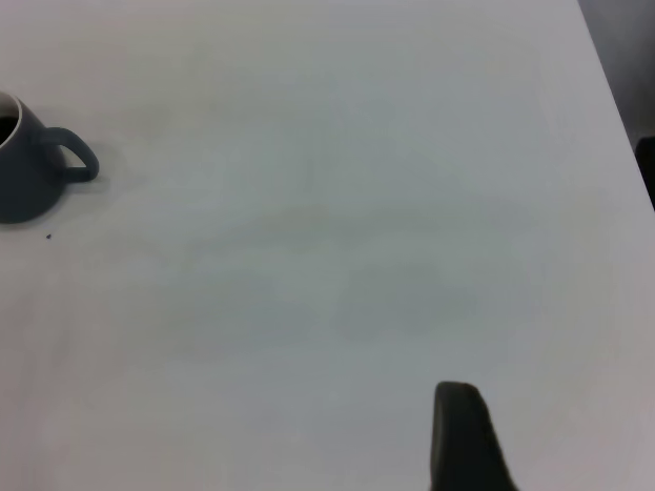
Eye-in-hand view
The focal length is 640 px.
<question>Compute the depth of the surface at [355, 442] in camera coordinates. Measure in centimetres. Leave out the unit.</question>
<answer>46.3</answer>
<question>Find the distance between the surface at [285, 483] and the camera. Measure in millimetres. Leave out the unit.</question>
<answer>450</answer>
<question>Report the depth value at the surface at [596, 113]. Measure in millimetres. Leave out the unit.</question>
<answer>614</answer>
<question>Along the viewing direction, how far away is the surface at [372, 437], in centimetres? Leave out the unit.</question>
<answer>46.4</answer>
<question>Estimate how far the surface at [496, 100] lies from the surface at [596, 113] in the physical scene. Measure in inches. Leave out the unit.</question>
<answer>3.7</answer>
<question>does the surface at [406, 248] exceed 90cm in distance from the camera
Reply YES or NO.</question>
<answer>NO</answer>
